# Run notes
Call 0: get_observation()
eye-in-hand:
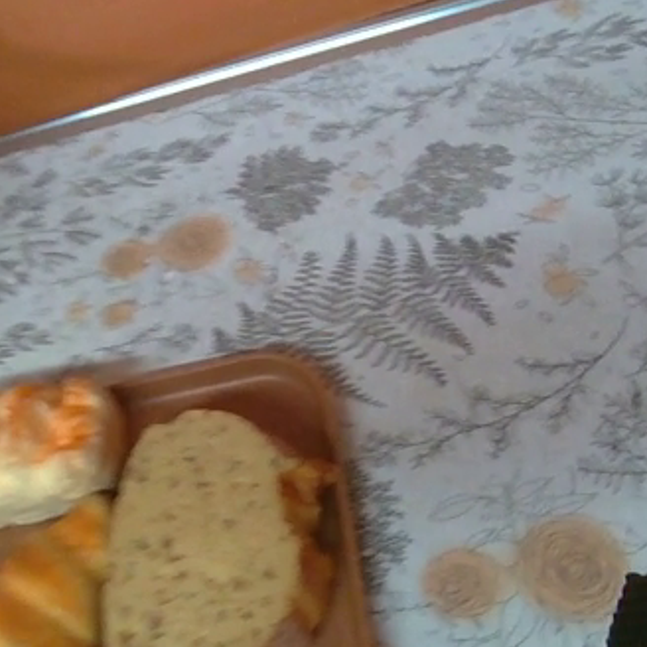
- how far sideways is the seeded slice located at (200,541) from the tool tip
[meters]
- left 0.018m
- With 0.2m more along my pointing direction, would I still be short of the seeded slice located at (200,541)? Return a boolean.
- false
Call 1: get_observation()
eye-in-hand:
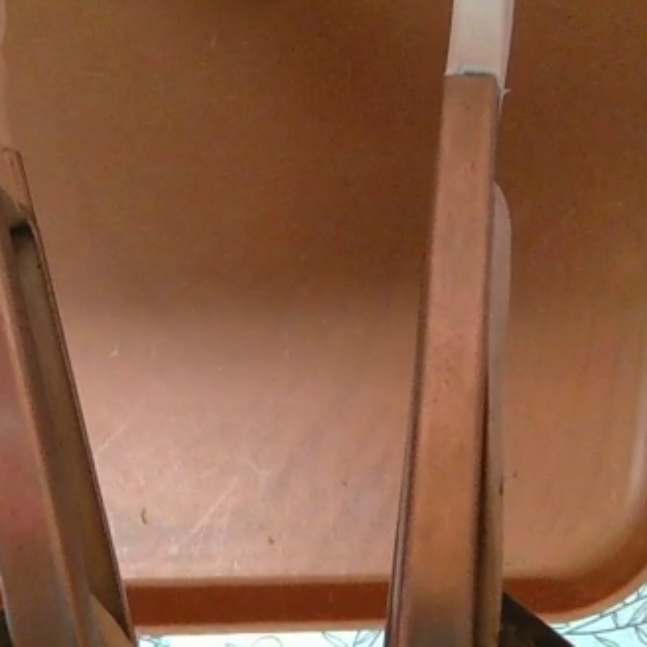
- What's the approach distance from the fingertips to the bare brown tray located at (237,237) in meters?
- roughly 0.107m
